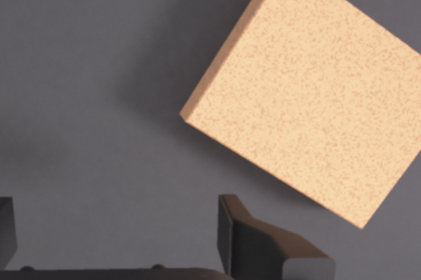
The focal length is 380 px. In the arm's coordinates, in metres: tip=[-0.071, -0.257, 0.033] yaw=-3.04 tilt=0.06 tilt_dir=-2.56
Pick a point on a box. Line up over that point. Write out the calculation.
Box: pixel (320, 95)
Spot straight below the gripper: (120, 181)
Offset right in the picture ≈ 0.096 m
Offset up in the picture ≈ 0.048 m
Picture right, in the arm's axes = (cos(yaw), sin(yaw)) = (cos(-3.04), sin(-3.04)) = (-0.995, -0.101)
Picture up, in the arm's axes = (-sin(yaw), cos(yaw)) = (0.101, -0.995)
Move = offset right × picture right + offset up × picture up = 0.096 × (-0.995, -0.101) + 0.048 × (0.101, -0.995) = (-0.091, -0.057) m
Goal = tip + move = (-0.071, -0.257) + (-0.091, -0.057) = (-0.162, -0.314) m
Length of the move = √((-0.091)² + (-0.057)²) = 0.107 m
Lined up before moving (within 0.02 m)? 0.107 ≥ 0.02, so no
